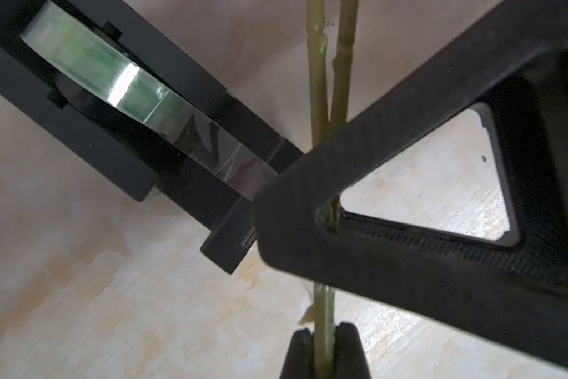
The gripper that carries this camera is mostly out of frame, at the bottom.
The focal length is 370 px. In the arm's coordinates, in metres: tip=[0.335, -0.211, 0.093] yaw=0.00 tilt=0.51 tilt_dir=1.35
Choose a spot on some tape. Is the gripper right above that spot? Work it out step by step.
Tape: at (93, 64)
Spot straight below the gripper: (295, 262)
Offset right in the picture ≈ -0.061 m
Offset up in the picture ≈ 0.071 m
Picture right, in the arm's axes = (cos(yaw), sin(yaw)) = (cos(0.00), sin(0.00)) = (1.000, 0.000)
Picture up, in the arm's axes = (-sin(yaw), cos(yaw)) = (0.000, 1.000)
Move = offset right · picture right + offset up · picture up = -0.061 · (1.000, 0.000) + 0.071 · (0.000, 1.000) = (-0.061, 0.071) m
Goal = tip + move = (0.335, -0.211) + (-0.061, 0.071) = (0.274, -0.140) m
Length of the move = √((-0.061)² + 0.071²) = 0.094 m
Lined up (within 0.02 m)? 0.094 ≥ 0.02, so no
